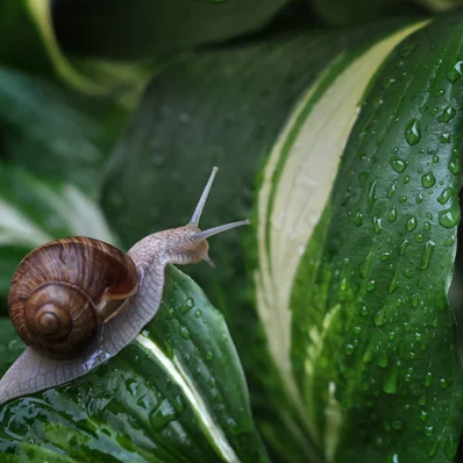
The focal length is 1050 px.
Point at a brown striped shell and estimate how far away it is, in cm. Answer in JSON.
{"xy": [69, 293], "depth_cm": 28.8}
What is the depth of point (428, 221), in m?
0.274
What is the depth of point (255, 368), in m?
0.331
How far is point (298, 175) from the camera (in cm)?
31.3
